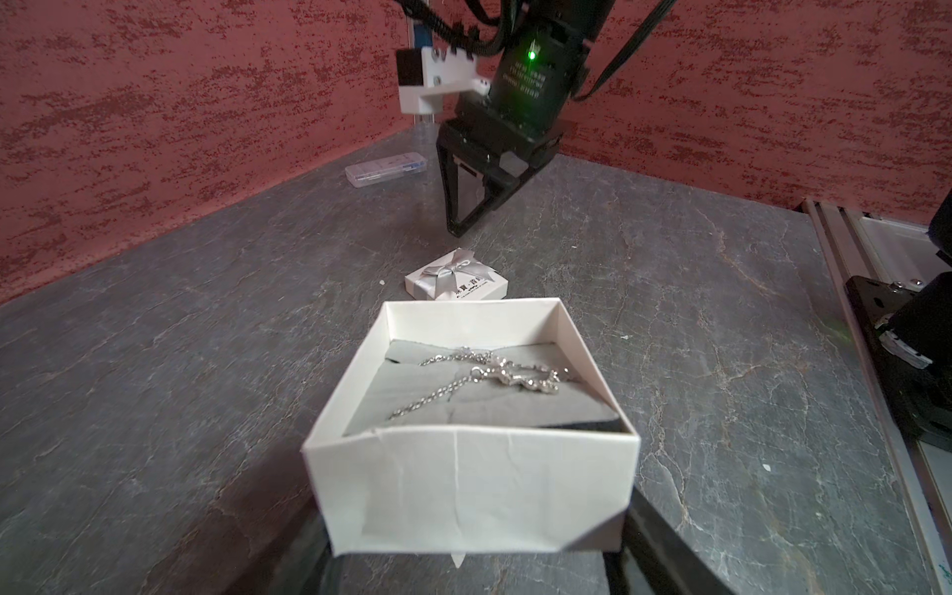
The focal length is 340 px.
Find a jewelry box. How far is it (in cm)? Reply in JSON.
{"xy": [463, 489], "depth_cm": 7.1}
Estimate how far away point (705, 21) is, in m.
0.479
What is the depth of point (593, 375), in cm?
9.5
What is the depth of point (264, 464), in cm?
22.2
